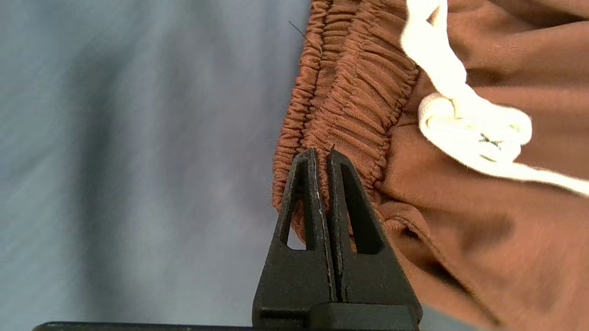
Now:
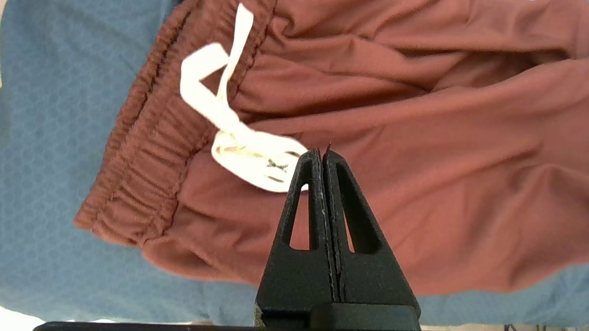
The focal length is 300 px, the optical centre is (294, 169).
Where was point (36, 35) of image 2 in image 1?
out of view
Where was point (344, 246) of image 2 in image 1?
on the gripper
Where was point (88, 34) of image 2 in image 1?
out of view
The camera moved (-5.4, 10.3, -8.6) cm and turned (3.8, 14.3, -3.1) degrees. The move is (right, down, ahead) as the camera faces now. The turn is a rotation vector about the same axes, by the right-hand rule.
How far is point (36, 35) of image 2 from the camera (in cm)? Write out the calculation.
In image 1: out of view, so can't triangulate
Depth by eye ≈ 18.3 cm
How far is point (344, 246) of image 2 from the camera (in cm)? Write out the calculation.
In image 1: it moves with the camera, so can't triangulate
Depth by eye ≈ 8.2 cm
